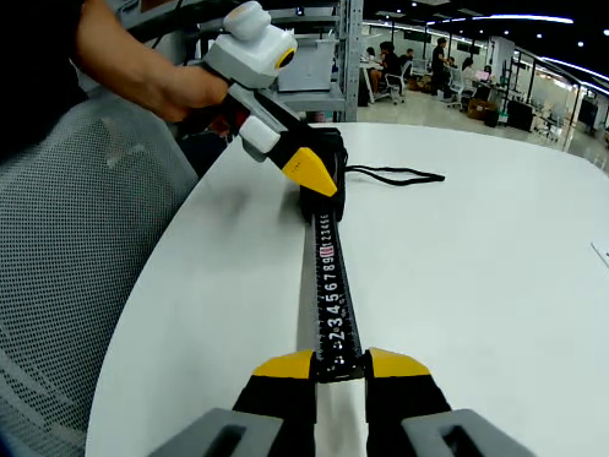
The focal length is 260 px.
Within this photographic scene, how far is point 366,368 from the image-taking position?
0.09 meters

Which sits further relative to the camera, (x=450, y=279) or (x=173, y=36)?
(x=173, y=36)

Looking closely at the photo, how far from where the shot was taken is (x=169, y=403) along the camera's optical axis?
130 millimetres

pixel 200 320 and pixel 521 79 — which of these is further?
pixel 521 79

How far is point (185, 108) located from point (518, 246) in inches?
15.31

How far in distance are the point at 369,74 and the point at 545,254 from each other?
14.099ft

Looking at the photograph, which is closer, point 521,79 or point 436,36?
point 521,79

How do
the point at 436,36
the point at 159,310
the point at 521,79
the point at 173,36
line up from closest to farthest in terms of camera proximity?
the point at 159,310 → the point at 173,36 → the point at 521,79 → the point at 436,36

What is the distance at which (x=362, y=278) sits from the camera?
0.684 feet

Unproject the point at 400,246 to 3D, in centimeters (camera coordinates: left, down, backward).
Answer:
(-9.0, 1.8, -23.4)

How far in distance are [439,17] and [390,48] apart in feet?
8.23

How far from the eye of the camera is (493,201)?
28.6 cm

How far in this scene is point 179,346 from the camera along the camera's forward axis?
166 mm

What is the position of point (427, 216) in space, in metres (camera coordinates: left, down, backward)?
(-0.137, -0.014, -0.269)

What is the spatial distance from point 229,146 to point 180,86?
27.7cm

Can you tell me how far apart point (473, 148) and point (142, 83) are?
1.885ft

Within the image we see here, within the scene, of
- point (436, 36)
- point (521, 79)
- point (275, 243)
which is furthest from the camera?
point (436, 36)

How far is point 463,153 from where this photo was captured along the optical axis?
41.7 centimetres

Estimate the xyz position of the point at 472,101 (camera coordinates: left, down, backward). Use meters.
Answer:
(-2.789, -2.232, -3.366)

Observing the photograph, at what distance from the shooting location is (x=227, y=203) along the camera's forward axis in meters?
0.31

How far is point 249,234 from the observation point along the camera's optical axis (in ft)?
0.86

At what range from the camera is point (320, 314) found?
0.448ft

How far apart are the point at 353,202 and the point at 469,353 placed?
205 mm
